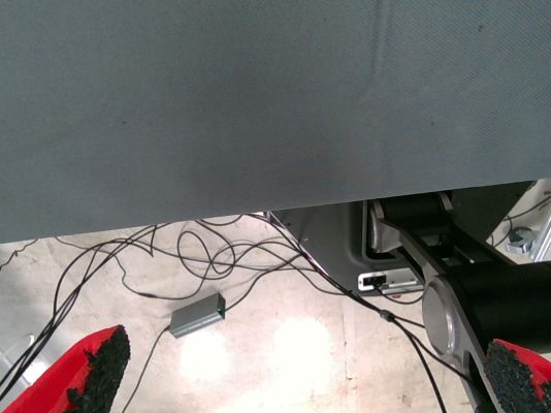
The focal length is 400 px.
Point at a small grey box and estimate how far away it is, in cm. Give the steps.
Pixel: (205, 312)
Opposite edges: (171, 326), (224, 304)
Apparent size = √((224 − 171)² + (326 − 304)²) = 57 px
Actual size ≈ 21.3 cm
Depth = focal length × actual size ÷ apparent size = 400 × 21.3 ÷ 57 = 149.5 cm
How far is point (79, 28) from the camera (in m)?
0.172
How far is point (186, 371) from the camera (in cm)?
170.6
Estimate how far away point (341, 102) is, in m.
0.198
